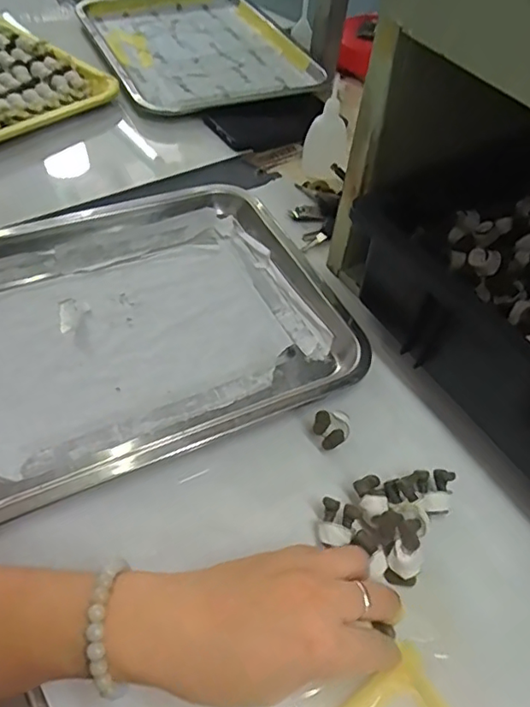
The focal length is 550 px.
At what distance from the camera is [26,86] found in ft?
2.122

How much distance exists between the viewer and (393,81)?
1.194ft

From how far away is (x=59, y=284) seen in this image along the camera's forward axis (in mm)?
470

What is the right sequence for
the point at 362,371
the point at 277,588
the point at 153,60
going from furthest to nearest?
the point at 153,60, the point at 362,371, the point at 277,588

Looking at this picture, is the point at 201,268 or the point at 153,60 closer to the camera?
the point at 201,268

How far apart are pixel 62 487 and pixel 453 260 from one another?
320 mm

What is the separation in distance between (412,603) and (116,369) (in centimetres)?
25.8

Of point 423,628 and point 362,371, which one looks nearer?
point 423,628

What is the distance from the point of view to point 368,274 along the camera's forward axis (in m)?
0.439

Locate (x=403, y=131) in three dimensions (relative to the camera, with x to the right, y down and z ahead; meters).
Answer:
(0.099, -0.160, 0.396)

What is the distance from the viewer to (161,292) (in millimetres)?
473

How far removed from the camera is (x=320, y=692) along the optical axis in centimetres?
29.2

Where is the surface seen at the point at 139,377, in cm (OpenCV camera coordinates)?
(-9.4, 1.8, 41.3)

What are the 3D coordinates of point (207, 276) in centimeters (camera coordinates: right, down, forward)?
(-5.1, -6.8, 48.6)

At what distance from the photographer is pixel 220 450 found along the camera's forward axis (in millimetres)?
379

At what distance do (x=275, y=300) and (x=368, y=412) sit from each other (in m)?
0.133

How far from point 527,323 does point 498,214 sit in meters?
0.109

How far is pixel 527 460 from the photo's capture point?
414mm

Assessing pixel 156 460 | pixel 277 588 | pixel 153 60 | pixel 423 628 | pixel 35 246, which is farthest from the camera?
pixel 153 60

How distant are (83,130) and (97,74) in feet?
0.248

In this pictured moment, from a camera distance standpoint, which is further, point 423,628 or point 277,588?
point 423,628

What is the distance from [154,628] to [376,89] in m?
0.349

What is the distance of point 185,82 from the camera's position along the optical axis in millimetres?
717
